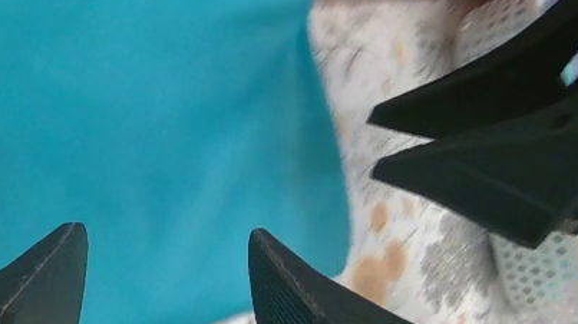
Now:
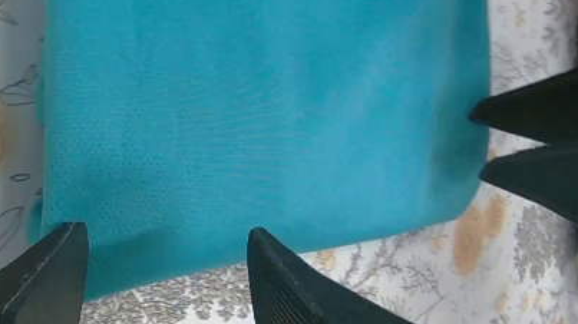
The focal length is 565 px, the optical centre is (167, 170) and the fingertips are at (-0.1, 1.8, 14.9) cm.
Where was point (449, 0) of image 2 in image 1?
[289, 103]
